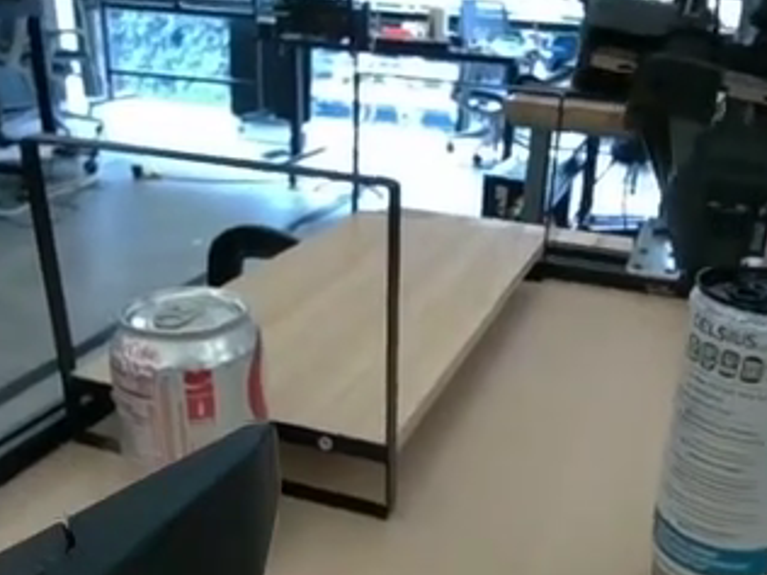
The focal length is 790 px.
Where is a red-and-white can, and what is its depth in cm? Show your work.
Location: (188, 367)
Endpoints: (111, 382), (262, 371)
Apparent size = sqrt((262 - 111)^2 + (382 - 371)^2) = 151 px
Actual size ≈ 6.7 cm
Depth = focal length * actual size / apparent size = 790 * 6.7 / 151 = 35.1 cm
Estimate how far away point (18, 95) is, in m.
3.545
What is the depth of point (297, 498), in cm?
46.4
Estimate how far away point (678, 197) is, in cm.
35.3
